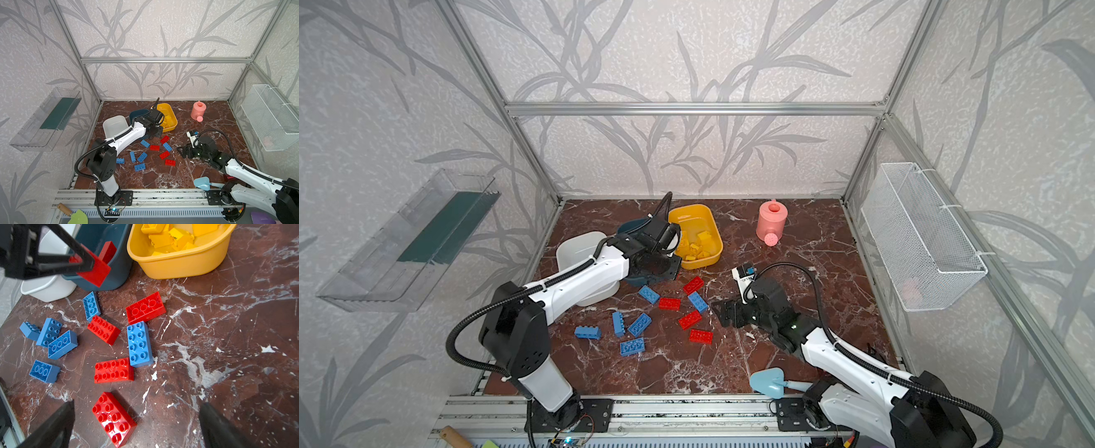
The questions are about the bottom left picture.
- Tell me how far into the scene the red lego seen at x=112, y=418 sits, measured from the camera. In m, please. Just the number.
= 0.197
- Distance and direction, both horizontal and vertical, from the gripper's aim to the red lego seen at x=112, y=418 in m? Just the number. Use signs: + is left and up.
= 0.028, -0.107
